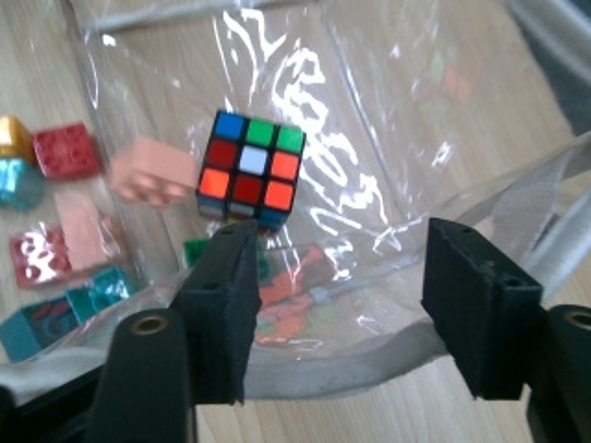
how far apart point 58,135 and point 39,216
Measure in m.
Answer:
approximately 0.053 m
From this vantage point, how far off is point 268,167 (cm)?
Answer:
approximately 23.7 cm
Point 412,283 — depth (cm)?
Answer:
approximately 29.8 cm
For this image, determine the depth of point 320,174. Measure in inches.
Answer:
approximately 12.0 in
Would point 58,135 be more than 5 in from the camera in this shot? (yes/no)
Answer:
yes
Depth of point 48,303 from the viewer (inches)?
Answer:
approximately 9.0 in
